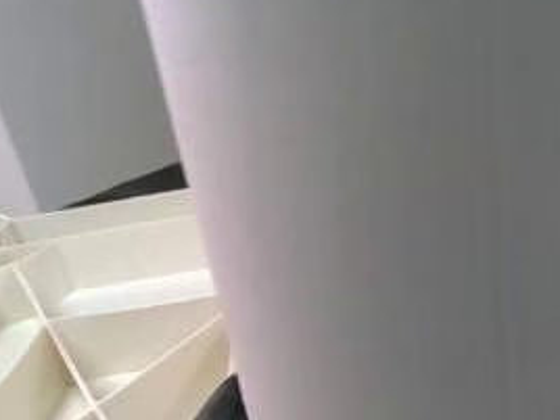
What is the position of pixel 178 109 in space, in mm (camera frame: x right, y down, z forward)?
(-7, -7, 61)

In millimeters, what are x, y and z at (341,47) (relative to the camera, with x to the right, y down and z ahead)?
(4, -10, 51)

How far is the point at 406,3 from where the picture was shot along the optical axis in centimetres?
4.9

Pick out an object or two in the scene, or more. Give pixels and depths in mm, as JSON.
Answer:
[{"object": "white leg", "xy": [494, 205], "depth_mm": 51}]

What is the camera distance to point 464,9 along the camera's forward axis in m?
0.048

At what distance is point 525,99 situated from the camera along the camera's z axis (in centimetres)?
4.9

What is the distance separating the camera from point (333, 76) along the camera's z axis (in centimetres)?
5.1

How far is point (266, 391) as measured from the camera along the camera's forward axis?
0.184 ft

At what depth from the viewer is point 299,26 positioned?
51 mm

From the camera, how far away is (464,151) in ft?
0.167

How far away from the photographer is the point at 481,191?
5.1 cm
